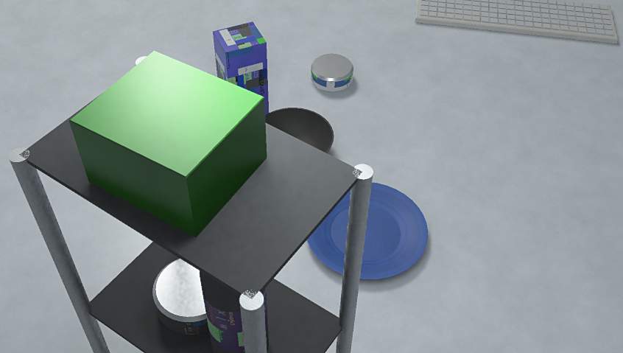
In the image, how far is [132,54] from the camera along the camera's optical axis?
1.464 metres

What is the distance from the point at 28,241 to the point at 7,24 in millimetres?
613

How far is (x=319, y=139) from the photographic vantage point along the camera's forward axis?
4.216 ft

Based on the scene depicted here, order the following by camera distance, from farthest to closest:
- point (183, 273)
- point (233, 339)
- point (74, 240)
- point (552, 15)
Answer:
1. point (552, 15)
2. point (74, 240)
3. point (183, 273)
4. point (233, 339)

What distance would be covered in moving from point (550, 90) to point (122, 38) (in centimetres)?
89.5

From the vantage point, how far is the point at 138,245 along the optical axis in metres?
1.137

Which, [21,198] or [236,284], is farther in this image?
[21,198]

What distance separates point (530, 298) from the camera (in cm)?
108.4

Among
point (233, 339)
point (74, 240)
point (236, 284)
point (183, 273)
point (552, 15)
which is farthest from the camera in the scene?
point (552, 15)

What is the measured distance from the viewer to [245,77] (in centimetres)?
123.6

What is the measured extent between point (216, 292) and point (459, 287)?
571 millimetres

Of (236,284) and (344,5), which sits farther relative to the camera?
(344,5)

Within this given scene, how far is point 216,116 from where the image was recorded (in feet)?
1.730

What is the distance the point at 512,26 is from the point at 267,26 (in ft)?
1.752

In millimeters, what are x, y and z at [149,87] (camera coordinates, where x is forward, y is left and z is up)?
(548, 126, 69)

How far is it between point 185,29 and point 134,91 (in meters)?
1.022

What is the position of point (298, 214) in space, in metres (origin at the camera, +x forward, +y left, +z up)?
(0.555, 0.010, -0.030)

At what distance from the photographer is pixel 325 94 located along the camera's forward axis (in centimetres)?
139.1

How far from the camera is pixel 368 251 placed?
1.133 meters

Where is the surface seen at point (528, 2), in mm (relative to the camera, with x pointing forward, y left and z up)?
(1588, -489, 392)

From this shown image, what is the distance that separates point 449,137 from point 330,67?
27.4 centimetres

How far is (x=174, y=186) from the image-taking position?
0.502 m
